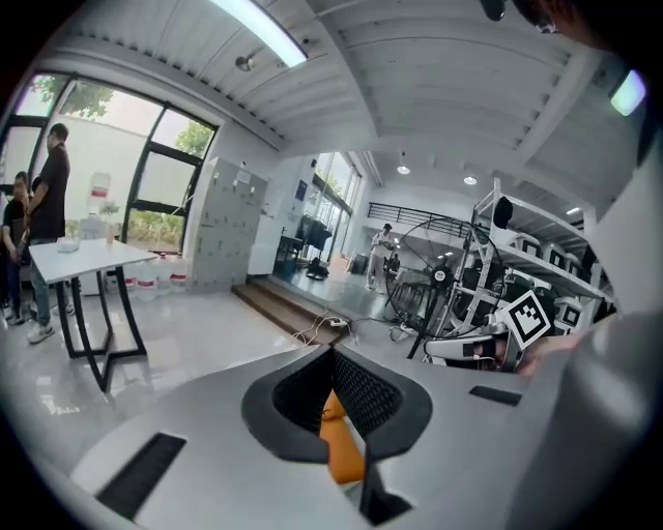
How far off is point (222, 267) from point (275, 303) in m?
0.995

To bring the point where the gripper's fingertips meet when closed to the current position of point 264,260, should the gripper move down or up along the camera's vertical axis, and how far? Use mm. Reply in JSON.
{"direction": "up", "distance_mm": 174}

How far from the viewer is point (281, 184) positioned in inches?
121.65

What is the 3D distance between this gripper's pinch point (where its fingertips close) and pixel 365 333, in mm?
2136

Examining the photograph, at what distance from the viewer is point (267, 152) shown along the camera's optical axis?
8.377 ft

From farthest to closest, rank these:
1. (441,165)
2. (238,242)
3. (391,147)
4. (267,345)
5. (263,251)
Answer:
(441,165)
(263,251)
(238,242)
(391,147)
(267,345)

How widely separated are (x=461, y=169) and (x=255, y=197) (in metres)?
7.642

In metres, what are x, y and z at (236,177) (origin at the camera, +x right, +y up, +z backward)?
(-1.351, 1.288, -1.874)

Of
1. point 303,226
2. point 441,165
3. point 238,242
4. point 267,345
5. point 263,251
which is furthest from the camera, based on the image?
point 441,165

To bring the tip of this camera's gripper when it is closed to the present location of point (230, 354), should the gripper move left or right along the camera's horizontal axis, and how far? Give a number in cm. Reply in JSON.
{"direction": "left", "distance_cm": 88.9}

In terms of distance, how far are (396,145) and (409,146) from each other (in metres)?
0.188

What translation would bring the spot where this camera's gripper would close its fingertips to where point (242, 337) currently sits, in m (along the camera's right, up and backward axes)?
(-0.903, -0.671, -1.286)

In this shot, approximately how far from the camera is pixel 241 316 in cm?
176.0

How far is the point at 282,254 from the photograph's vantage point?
3661mm

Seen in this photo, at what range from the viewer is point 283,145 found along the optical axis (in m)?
2.655

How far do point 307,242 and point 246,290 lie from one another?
2.186 metres

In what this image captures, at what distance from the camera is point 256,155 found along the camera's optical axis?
7.850ft

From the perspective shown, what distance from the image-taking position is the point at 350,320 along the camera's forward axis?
206.9cm

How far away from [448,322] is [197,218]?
341.2 cm

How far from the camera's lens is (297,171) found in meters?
3.336

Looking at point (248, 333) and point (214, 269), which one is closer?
point (248, 333)

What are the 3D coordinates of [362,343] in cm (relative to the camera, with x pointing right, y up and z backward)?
(41.4, -101.9, -195.1)

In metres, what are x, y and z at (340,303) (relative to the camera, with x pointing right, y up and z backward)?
(0.142, -0.564, -2.350)

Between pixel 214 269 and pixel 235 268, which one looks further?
pixel 235 268

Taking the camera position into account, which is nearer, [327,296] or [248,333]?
[248,333]

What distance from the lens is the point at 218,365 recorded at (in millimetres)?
963

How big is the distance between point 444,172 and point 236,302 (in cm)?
827.3
